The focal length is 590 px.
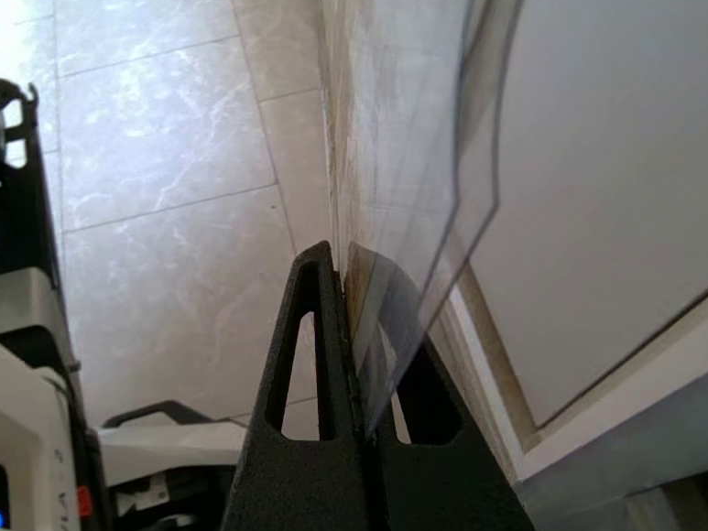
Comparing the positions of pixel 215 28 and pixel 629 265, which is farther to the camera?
pixel 215 28

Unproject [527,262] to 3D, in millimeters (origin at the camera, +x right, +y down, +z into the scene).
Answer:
(267, -5, 967)

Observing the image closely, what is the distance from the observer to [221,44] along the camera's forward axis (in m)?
1.803

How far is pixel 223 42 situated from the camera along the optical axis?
1807 millimetres

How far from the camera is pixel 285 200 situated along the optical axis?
1538 millimetres

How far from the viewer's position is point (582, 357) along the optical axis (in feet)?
2.799

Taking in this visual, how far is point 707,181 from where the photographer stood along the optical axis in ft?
1.817

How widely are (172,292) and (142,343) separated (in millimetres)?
144

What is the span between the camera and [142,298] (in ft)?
4.660

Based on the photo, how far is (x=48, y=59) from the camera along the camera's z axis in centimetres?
180.8

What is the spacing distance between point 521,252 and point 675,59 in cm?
44.9

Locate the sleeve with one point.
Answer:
(426, 116)

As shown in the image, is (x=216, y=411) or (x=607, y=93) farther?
(x=216, y=411)

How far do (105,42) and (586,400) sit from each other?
5.647ft

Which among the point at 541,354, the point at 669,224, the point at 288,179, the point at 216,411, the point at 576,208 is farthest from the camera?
the point at 288,179

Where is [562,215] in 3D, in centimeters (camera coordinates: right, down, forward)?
(27.2, -6.6, 82.1)

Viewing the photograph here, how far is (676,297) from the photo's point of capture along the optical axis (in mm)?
633

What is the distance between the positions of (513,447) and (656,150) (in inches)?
27.12
